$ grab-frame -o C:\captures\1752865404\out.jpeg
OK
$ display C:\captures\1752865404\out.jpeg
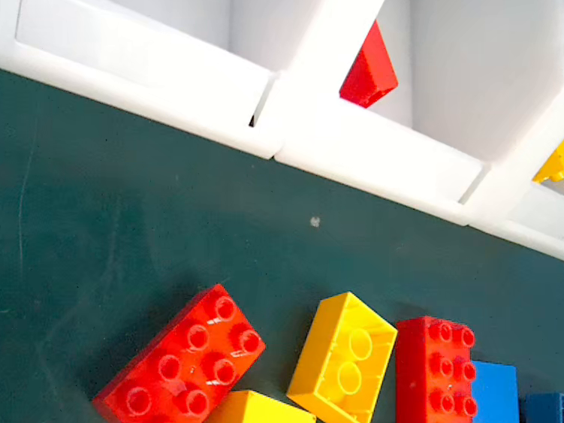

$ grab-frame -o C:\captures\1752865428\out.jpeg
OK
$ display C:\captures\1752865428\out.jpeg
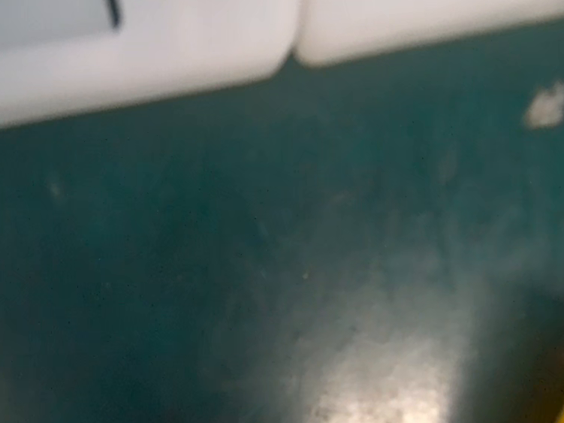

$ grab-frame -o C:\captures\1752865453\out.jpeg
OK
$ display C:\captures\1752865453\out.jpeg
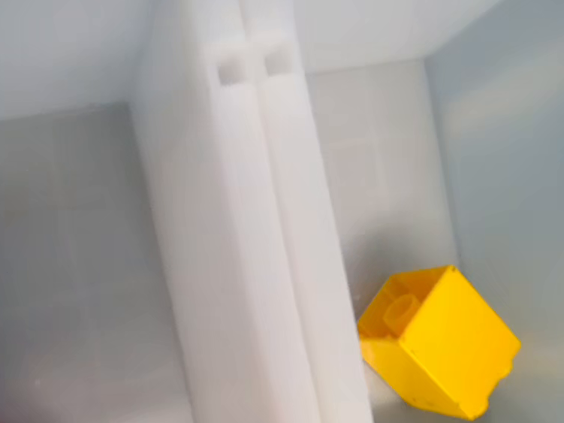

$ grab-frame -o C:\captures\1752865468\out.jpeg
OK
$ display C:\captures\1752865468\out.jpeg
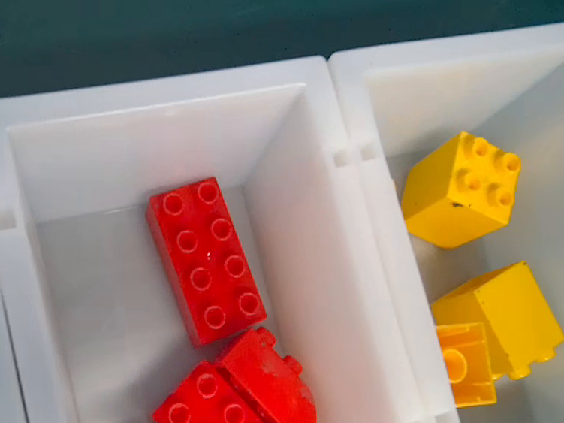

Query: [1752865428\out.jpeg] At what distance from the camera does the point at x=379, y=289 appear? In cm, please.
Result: approx. 8.7 cm
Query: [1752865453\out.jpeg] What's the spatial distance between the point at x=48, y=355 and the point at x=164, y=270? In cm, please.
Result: approx. 4.7 cm
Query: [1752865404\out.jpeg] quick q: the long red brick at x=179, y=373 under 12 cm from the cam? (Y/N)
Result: N
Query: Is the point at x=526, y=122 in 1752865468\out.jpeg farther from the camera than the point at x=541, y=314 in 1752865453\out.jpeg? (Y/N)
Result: Y
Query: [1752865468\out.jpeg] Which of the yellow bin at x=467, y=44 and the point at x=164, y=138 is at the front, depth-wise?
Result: the point at x=164, y=138
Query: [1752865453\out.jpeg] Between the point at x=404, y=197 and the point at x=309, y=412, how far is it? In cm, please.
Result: approx. 12.3 cm
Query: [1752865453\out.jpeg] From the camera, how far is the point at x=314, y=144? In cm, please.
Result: approx. 11.5 cm
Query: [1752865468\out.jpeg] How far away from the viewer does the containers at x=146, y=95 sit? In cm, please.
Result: approx. 16.8 cm
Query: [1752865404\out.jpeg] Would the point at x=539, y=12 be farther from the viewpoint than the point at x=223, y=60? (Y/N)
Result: Y
